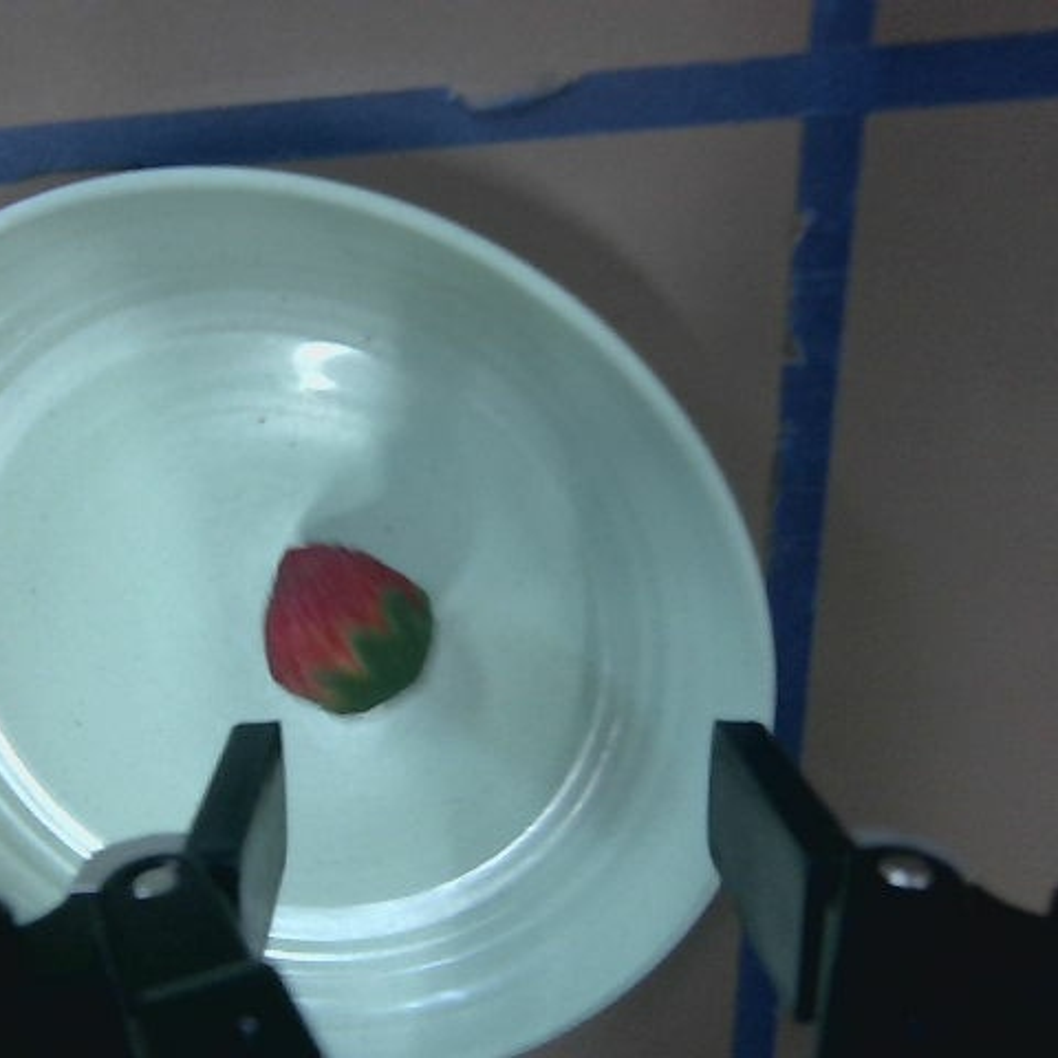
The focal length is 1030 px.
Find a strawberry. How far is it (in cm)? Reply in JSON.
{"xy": [349, 622], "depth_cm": 19.5}
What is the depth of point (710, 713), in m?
0.196
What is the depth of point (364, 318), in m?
0.184
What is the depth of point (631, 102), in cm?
17.4
